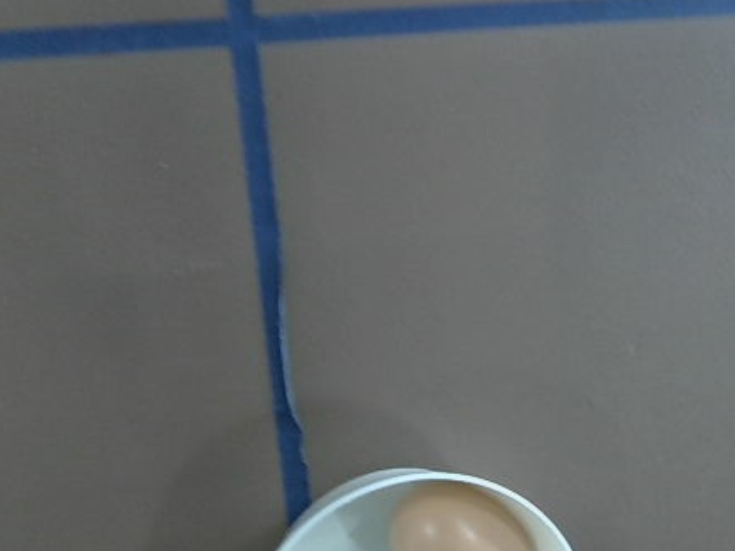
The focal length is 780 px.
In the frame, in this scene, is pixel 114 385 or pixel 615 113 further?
pixel 615 113

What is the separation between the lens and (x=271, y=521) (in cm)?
30.3

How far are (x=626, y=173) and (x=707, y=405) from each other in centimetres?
10.6

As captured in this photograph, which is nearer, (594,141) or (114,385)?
(114,385)

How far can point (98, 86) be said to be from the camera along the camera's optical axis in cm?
29.2

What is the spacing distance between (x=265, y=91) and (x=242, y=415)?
0.123 m

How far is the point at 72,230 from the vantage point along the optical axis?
291 millimetres

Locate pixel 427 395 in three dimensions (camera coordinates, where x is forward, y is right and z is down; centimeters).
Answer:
(31.1, 2.4, 4.8)

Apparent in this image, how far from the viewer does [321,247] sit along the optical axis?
0.304 meters

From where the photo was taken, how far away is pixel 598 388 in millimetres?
322

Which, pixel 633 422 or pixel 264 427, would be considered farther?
pixel 633 422

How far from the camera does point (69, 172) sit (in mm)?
291

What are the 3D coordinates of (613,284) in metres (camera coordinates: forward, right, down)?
(0.323, 0.103, 0.004)

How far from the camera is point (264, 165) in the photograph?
0.994ft

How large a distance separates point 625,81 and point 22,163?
235 millimetres

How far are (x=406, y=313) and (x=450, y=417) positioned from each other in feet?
0.152

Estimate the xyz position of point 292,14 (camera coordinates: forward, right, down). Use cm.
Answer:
(30.3, -2.8, -9.8)

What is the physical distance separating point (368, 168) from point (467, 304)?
67 mm

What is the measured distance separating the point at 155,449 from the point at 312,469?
6.0 centimetres

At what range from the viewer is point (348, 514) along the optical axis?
30.8 cm

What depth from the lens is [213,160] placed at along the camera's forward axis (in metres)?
0.298
